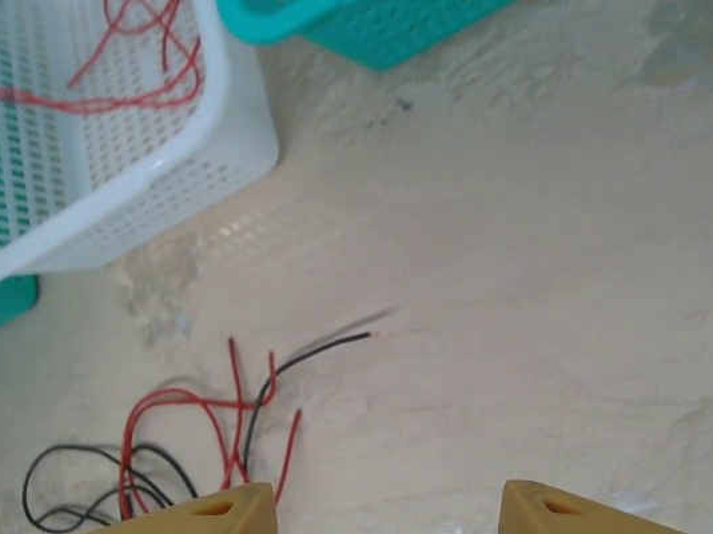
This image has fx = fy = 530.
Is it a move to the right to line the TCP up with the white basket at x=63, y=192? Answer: Nope.
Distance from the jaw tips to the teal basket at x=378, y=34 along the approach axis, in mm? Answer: 251 mm.
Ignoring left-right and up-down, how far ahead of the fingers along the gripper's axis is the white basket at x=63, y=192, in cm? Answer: 35.2 cm.
